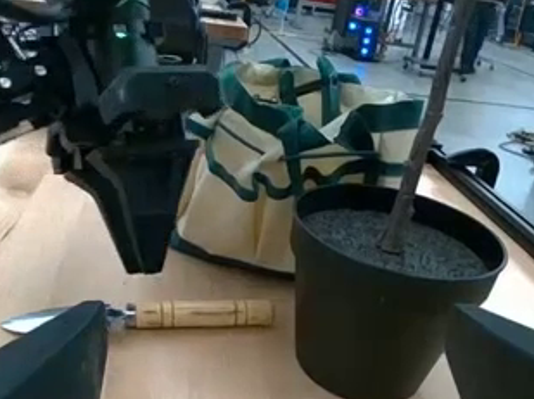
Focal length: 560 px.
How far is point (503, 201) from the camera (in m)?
0.61
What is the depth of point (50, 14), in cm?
29.1
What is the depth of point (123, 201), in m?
0.31
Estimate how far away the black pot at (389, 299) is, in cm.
29.2
